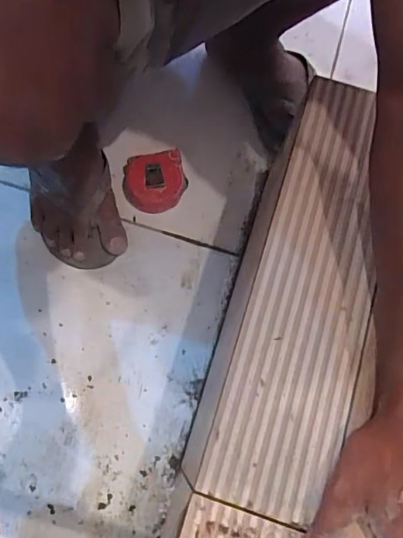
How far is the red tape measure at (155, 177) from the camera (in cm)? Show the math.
Edge pixels: (122, 181), (188, 181)
Physical span ≈ 8.5 cm
Apparent span = 188 - 122 = 66 px
Focal length ≈ 490 px
Distance from the camera = focal length · physical span / apparent span = 490 · 8.5 / 66 = 63.1 cm
